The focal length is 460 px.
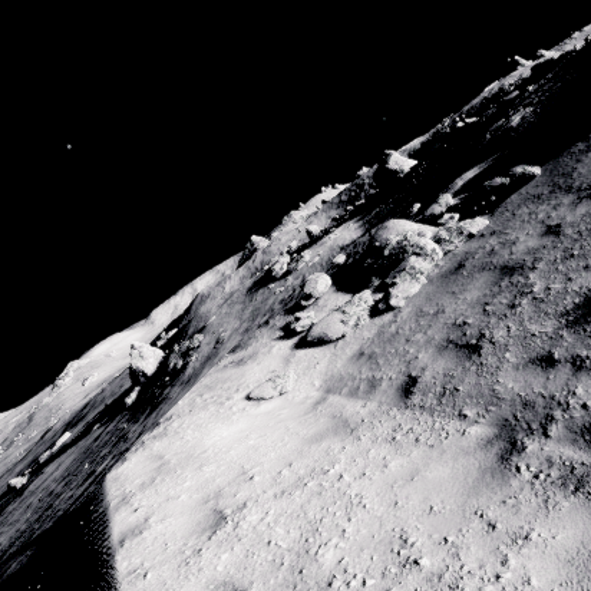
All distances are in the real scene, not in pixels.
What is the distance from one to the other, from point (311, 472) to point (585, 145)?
9.83 metres

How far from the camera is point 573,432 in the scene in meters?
4.26

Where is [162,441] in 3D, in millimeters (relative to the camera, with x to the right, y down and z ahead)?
(-2406, 2644, 8122)

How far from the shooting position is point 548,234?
8349 millimetres

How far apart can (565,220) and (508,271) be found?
4.94ft

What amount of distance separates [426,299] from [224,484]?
5.58 metres

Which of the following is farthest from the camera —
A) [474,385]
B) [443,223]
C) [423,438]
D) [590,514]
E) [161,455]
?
[443,223]

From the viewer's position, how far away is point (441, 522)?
12.3 ft

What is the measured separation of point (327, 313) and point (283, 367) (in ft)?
7.10

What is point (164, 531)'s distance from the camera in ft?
16.7

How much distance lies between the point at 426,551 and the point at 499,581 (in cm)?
62

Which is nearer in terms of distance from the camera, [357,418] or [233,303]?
[357,418]

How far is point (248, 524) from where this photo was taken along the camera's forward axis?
4808mm

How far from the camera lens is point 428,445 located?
5.12 meters

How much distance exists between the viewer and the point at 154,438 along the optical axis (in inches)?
326

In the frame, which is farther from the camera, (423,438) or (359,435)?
(359,435)

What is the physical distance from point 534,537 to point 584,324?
3153 mm

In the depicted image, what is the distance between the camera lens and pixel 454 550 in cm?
340

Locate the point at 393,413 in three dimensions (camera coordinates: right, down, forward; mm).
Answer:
(1355, 1661, 6379)

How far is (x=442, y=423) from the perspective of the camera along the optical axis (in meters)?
5.51

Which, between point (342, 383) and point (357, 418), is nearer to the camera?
point (357, 418)

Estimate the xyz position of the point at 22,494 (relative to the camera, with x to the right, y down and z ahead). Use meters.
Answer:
(-25.47, 18.56, 41.27)

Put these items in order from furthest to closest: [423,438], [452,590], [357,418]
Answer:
1. [357,418]
2. [423,438]
3. [452,590]
